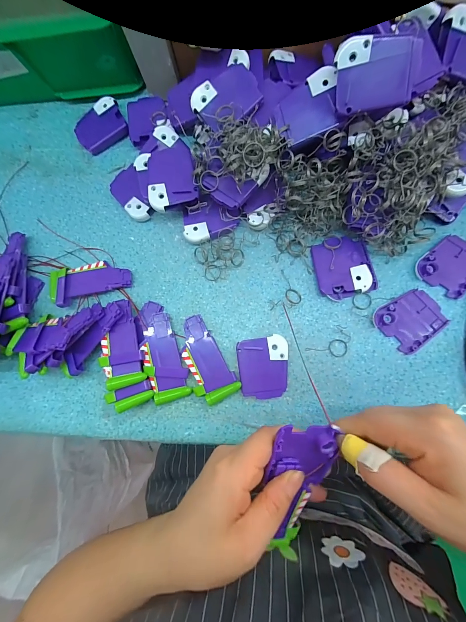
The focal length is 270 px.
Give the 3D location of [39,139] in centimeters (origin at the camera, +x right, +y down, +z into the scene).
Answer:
(-24.3, -21.5, 33.8)

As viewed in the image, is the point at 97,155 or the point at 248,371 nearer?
the point at 248,371

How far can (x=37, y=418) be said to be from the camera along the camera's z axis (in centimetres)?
29.0

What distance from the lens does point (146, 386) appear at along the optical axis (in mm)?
269

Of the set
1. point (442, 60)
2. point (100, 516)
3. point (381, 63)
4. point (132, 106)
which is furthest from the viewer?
point (100, 516)

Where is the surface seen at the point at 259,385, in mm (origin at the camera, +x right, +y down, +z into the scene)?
(27, 75, 275)

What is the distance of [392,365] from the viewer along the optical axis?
10.70 inches

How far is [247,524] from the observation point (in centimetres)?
17.7

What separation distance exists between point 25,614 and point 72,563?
0.052 m

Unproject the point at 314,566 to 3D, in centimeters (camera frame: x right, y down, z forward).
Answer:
(6.5, 20.3, 21.5)

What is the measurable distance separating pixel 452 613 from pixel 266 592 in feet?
0.470

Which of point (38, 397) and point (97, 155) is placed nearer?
point (38, 397)

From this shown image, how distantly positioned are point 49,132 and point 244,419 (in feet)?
1.370

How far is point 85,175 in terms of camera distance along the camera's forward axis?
32.7 cm

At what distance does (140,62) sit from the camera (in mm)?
292

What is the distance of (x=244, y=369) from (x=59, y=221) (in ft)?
0.915

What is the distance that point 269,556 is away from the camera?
0.720 ft

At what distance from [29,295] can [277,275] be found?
278mm

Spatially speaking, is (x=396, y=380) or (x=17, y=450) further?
(x=17, y=450)

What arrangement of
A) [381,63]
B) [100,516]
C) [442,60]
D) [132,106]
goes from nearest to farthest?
[381,63] < [442,60] < [132,106] < [100,516]

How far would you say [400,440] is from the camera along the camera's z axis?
0.558 ft

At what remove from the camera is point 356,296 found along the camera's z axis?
0.934ft

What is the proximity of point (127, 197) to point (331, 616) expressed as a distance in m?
0.392
